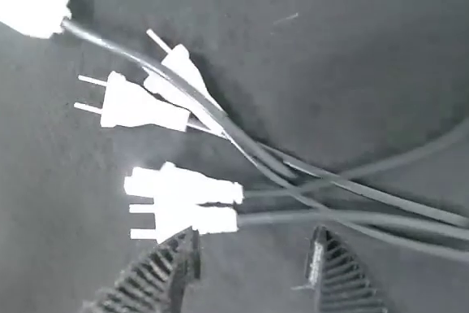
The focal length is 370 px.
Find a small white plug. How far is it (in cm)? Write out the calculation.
Position in the image: (129, 106)
Opposite edges: (130, 127), (133, 83)
Size in the image = √((133 - 130)² + (127 - 83)²) = 44 px
True size ≈ 2.1 cm
Distance = focal length · true size / size in the image = 370 · 2.1 / 44 = 17.7 cm
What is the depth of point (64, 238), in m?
0.199
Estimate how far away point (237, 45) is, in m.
0.158
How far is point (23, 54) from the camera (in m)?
0.178
